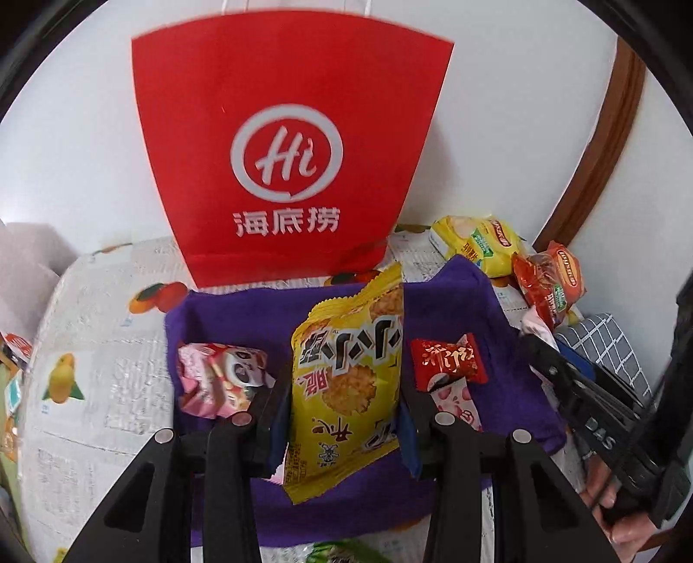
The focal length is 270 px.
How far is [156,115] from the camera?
4.64 inches

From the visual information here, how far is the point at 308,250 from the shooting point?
0.265 metres

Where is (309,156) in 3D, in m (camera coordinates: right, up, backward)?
(-0.025, 0.110, -0.181)

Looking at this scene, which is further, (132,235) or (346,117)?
(132,235)

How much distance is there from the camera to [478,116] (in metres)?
0.269

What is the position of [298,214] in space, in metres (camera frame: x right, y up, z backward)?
(-0.039, 0.077, -0.225)

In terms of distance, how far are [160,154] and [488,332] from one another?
0.360 metres

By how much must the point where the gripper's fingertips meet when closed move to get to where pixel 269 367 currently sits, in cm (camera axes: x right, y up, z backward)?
(-6.5, -2.5, -9.6)

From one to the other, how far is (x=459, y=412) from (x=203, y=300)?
0.254 meters

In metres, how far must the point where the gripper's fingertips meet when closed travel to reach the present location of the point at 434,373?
0.130

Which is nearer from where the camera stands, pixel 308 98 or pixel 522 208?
pixel 308 98

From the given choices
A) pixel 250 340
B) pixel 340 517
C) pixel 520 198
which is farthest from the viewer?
pixel 520 198

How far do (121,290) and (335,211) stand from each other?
0.287 meters

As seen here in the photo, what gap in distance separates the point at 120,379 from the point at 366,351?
0.261m

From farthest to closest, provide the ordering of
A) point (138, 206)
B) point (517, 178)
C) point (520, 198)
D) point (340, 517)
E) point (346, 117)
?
point (520, 198) > point (517, 178) > point (138, 206) > point (346, 117) > point (340, 517)

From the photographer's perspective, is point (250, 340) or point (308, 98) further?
point (250, 340)

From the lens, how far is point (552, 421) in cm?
17.9

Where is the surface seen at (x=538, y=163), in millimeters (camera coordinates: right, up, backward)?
(361, 253, -338)

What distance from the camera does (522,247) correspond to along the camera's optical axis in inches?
14.23

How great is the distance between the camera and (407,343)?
258mm

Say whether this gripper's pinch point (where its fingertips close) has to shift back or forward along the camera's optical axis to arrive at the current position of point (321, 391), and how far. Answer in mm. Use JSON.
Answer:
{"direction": "back", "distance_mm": 46}

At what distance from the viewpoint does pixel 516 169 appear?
350 mm

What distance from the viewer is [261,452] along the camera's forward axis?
6.5 centimetres

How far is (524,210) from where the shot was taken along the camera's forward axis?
1.423ft

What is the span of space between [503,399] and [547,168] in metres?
0.440

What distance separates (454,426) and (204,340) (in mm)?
218

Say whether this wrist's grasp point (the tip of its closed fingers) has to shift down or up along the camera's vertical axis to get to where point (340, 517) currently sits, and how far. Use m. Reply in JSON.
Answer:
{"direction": "down", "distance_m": 0.115}
